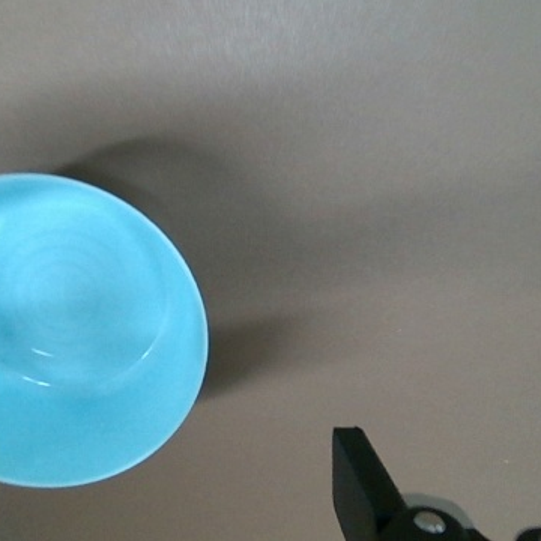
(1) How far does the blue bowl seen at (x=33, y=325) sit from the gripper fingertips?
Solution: 0.111 m
